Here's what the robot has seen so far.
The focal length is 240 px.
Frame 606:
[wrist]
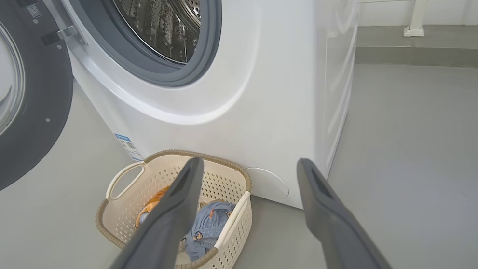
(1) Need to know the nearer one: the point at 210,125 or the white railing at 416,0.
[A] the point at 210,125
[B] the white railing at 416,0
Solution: A
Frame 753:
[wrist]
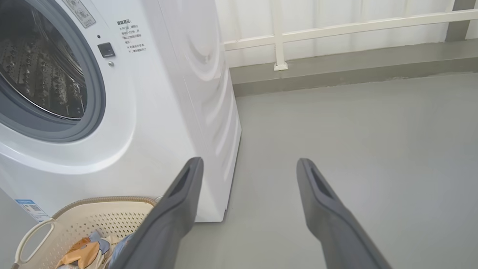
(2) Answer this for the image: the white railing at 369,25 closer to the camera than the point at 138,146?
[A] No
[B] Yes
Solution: A
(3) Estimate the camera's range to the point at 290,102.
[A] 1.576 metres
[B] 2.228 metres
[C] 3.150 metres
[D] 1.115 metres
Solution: D
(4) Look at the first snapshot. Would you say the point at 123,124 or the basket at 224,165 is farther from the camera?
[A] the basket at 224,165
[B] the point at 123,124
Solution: B
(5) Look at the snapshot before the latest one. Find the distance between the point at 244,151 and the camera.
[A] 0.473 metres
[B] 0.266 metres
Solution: A
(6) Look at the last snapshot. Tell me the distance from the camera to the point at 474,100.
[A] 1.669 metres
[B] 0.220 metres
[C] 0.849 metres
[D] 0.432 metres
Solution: C
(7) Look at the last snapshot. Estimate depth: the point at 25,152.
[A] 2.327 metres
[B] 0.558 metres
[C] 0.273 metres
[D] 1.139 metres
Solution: B
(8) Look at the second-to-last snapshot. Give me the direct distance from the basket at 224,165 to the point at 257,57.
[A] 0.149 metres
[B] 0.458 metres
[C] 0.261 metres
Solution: C
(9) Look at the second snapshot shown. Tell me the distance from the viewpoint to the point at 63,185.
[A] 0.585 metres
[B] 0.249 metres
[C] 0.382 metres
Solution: A
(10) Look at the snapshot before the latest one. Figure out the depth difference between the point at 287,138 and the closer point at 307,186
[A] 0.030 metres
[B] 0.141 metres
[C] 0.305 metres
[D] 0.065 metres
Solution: C
